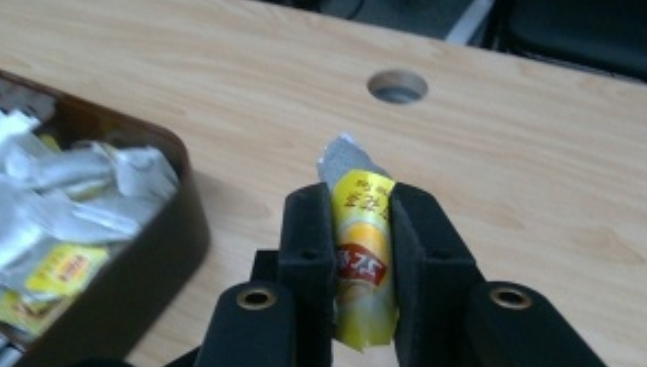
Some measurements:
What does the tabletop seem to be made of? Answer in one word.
Wood
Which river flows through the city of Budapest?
The Danube
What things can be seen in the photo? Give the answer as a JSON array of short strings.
["black gripper", "yellow wrapper", "brown container", "crumpled wrappers", "table", "round hole in the table"]
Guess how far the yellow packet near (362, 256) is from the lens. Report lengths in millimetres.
94 mm
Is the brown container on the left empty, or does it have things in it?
It has a pile of crumpled wrappers in it.
